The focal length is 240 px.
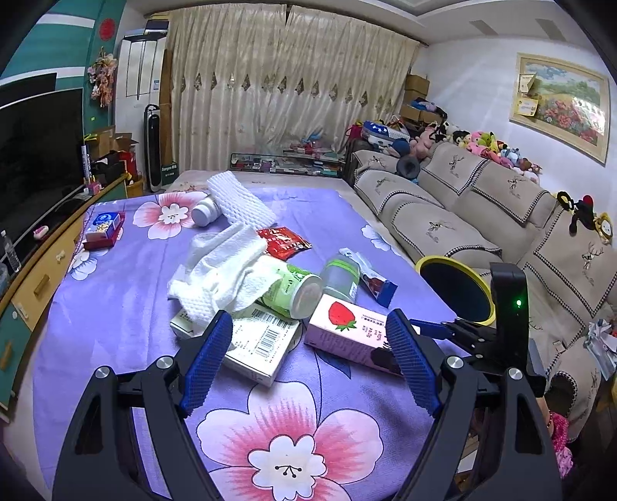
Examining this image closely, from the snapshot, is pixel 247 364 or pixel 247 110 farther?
pixel 247 110

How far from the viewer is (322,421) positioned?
18.2cm

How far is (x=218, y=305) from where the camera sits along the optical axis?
205 millimetres

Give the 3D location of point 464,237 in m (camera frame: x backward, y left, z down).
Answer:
(-1.132, -0.900, -0.091)

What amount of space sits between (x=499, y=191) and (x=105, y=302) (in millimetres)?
2023

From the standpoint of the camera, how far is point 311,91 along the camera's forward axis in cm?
234.9

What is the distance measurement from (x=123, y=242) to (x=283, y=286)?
0.33 meters

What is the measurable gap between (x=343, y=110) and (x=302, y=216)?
2.69m

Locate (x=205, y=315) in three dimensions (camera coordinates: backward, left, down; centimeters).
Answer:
(-19.0, 8.8, 5.4)

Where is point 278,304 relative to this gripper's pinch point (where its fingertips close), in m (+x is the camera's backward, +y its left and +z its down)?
(-0.103, 0.028, 0.016)

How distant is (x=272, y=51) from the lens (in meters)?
1.97

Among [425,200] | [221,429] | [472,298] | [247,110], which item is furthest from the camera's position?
[247,110]

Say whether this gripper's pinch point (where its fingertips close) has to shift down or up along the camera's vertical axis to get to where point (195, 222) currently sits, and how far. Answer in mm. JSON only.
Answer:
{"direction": "up", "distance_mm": 93}

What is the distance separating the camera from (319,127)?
267.4 centimetres

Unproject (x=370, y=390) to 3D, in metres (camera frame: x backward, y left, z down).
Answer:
(-0.214, -0.067, 0.144)

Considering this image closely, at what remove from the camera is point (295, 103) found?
7.994 ft

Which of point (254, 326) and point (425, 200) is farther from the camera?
point (425, 200)

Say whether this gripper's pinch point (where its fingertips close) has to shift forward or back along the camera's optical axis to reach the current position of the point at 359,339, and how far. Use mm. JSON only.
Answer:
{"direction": "forward", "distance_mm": 93}

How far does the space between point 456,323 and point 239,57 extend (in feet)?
9.96

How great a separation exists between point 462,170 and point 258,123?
7.599ft

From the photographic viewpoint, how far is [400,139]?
6.978 ft

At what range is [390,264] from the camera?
406 millimetres

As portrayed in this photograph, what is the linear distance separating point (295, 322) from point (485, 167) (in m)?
2.01

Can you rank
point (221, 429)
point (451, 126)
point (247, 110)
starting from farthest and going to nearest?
point (247, 110)
point (451, 126)
point (221, 429)

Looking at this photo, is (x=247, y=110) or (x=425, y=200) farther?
(x=247, y=110)

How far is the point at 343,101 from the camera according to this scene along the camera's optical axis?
2.45 meters

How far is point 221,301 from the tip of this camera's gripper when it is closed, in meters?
0.11
